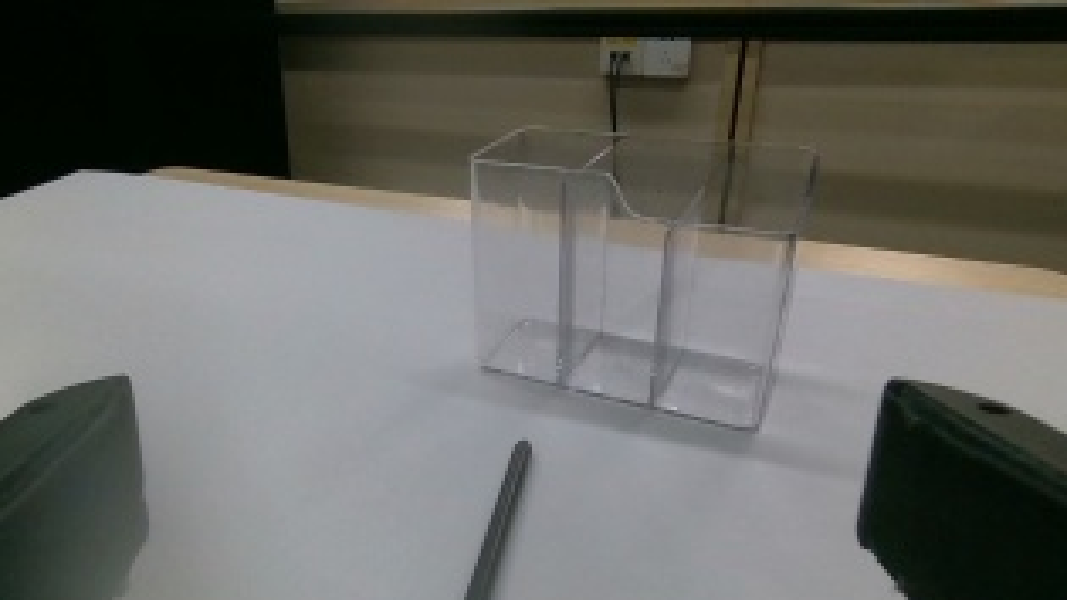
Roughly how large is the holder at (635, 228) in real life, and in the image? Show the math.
Actual size ≈ 12.7 cm
Opposite edges: (474, 265), (792, 289)
Size in pixels = √((792 − 474)² + (289 − 265)²) = 319 px
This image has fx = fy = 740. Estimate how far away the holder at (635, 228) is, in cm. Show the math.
Distance from the camera = focal length × actual size / size in pixels = 740 × 12.7 / 319 = 29.5 cm
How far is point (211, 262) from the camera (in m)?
0.492
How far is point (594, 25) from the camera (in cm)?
111.6
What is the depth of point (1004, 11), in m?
0.888
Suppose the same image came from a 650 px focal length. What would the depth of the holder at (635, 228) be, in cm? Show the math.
Distance from the camera = focal length × actual size / size in pixels = 650 × 12.7 / 319 = 25.9 cm
